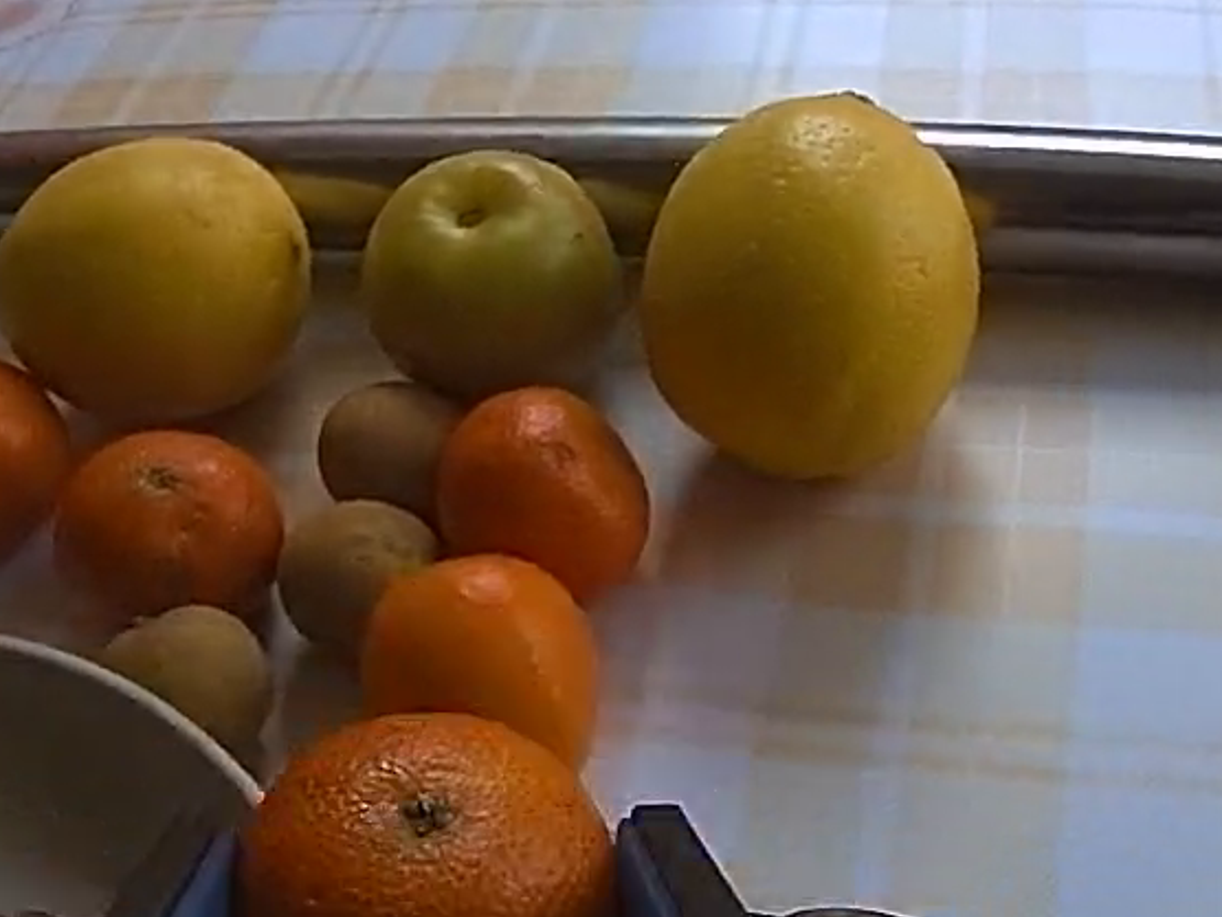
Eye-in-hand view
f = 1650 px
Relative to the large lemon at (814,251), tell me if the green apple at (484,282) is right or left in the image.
Left.
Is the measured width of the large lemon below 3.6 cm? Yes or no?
No.
